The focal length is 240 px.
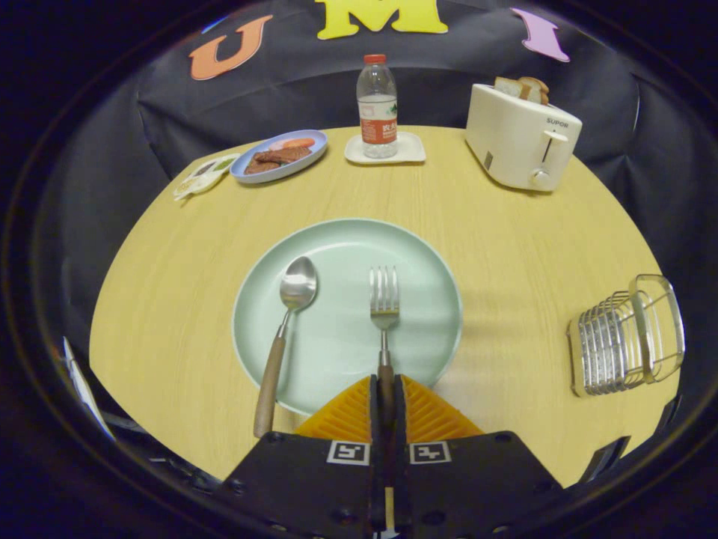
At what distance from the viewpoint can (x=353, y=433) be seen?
0.255 ft

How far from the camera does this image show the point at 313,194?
0.34 metres

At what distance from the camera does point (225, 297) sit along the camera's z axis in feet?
0.82

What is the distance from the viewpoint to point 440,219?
28.2cm

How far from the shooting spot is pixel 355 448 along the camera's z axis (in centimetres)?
6.0

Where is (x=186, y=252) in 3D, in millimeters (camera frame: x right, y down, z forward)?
(-279, -32, 310)

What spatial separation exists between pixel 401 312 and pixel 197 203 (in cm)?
47.1

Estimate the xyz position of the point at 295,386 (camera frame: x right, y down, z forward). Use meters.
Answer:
(-0.058, 0.114, 0.179)

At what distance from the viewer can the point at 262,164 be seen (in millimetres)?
399

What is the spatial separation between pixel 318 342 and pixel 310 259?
0.340 ft

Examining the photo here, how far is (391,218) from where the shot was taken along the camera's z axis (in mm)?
292

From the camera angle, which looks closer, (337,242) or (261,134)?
(337,242)

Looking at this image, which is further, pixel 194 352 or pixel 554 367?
pixel 194 352

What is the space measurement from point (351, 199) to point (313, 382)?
264mm

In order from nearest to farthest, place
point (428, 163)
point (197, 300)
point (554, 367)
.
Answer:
point (554, 367) → point (197, 300) → point (428, 163)

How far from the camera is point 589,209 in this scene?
10.08 inches

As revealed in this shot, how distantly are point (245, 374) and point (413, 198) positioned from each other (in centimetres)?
31.8

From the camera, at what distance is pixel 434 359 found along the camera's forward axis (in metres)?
0.18

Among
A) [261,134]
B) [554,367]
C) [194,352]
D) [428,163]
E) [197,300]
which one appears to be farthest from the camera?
[261,134]

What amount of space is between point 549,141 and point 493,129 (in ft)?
0.29

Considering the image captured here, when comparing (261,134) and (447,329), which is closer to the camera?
(447,329)

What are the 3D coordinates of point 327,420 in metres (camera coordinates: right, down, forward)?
(-0.017, 0.078, 0.088)

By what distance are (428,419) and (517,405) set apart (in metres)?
0.13
